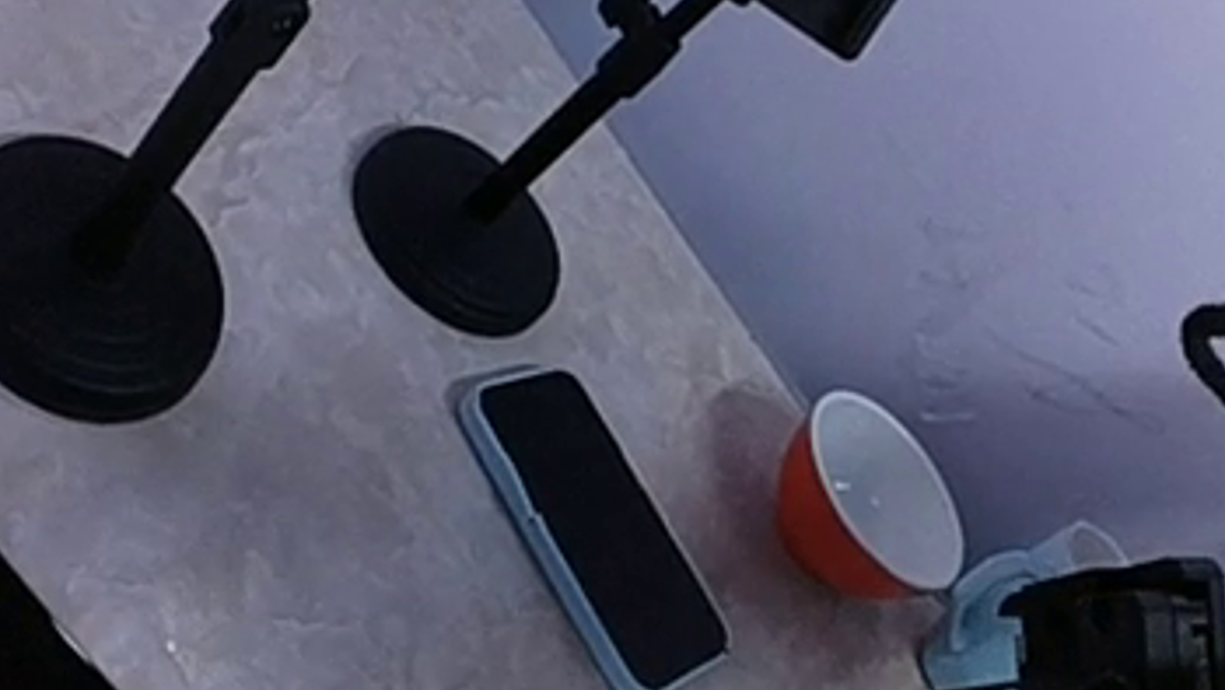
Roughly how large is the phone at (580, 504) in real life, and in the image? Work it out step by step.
Physical size ≈ 15.2 cm
Edge pixels: (505, 376), (685, 685)
Size in the image = √((685 − 505)² + (685 − 376)²) = 358 px
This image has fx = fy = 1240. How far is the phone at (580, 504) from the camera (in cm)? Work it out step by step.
Depth = focal length × physical size / size in the image = 1240 × 15.2 / 358 = 52.6 cm
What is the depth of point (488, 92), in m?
0.673
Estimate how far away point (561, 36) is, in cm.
85.7
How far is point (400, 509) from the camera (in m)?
0.448
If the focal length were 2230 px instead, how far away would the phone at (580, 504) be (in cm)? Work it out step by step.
Depth = focal length × physical size / size in the image = 2230 × 15.2 / 358 = 94.7 cm
